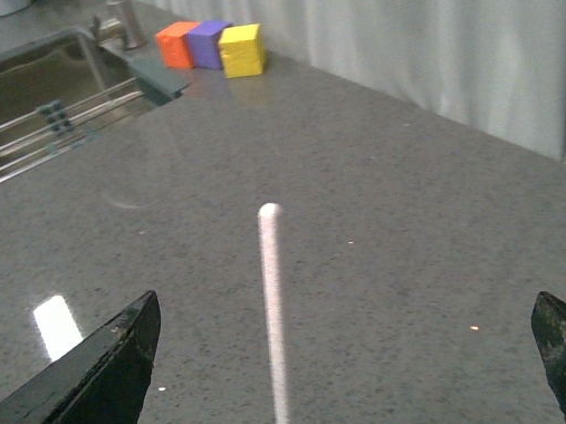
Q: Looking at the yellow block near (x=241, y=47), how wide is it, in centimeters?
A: around 7 cm
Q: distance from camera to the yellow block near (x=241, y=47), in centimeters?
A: around 71 cm
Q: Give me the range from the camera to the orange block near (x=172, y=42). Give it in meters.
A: around 0.79 m
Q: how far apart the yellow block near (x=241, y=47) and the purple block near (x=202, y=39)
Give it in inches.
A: around 3 in
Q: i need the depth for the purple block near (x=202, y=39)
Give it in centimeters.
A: around 75 cm
